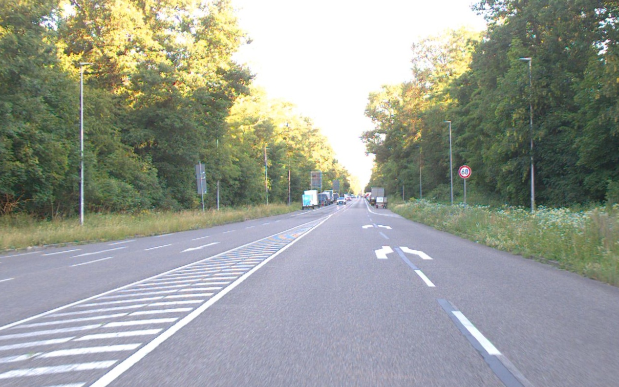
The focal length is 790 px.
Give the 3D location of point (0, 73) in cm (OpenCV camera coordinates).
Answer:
(-1221, -455, 3229)

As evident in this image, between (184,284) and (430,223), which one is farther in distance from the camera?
(430,223)

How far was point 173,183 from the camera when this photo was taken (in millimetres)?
65150

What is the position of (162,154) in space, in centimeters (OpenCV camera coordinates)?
(-1123, -289, 6164)

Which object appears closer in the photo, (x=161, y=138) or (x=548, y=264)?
(x=548, y=264)

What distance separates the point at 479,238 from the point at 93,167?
2599 cm

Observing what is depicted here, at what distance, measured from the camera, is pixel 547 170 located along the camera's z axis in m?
41.3

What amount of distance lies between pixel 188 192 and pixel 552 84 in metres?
32.6

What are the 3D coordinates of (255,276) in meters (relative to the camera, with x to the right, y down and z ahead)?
(-1.08, 1.60, 16.02)

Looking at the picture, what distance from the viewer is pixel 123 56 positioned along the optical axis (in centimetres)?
6568

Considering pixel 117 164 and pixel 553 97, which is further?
pixel 117 164

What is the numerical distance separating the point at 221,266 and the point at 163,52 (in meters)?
44.6

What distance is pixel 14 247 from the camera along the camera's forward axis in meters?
30.8

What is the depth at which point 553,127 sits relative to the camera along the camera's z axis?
40.6 m

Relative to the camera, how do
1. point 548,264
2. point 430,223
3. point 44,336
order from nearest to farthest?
point 44,336
point 548,264
point 430,223

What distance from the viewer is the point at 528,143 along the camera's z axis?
42.4m

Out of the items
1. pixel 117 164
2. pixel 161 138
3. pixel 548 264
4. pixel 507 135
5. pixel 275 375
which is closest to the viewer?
pixel 275 375

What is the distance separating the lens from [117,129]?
5994cm

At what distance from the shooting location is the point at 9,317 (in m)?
11.6

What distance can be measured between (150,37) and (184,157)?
404 inches

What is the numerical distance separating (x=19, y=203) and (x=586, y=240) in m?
34.0

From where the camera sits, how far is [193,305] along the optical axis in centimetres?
1174

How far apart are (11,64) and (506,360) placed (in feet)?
86.1
